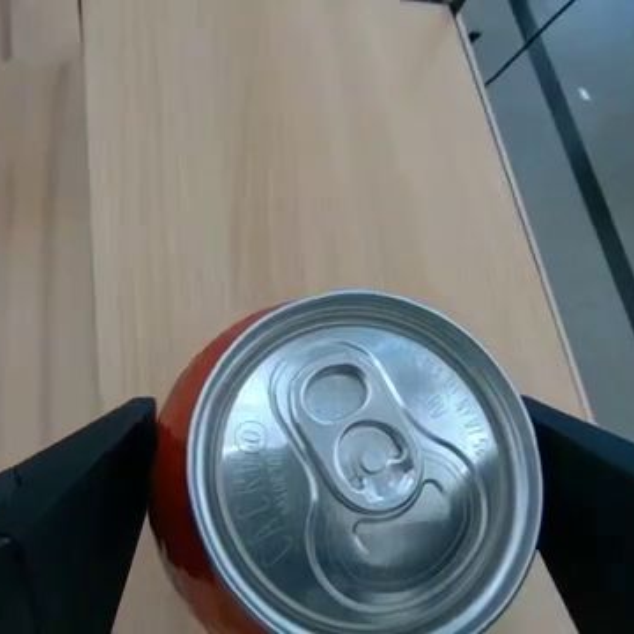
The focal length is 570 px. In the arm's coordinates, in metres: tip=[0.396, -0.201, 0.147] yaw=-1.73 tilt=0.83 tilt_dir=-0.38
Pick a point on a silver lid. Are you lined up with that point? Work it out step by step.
Silver lid: pixel (367, 469)
Where the gripper would land if it went straight down: (339, 416)
Error right in the image ≈ -0.002 m
Error up in the image ≈ -0.013 m
Image right, in the arm's axes = (cos(yaw), sin(yaw)) = (cos(-1.73), sin(-1.73)) = (-0.159, -0.987)
Image up, in the arm's axes = (-sin(yaw), cos(yaw)) = (0.987, -0.159)
Move = error right × image right + error up × image up = -0.002 × (-0.159, -0.987) + (-0.013) × (0.987, -0.159) = (-0.013, 0.004) m
New position = tip + move = (0.396, -0.201) + (-0.013, 0.004) = (0.383, -0.197) m
Length of the move = √((-0.013)² + 0.004²) = 0.014 m
Lined up (within 0.02 m)? 0.014 < 0.02, so yes
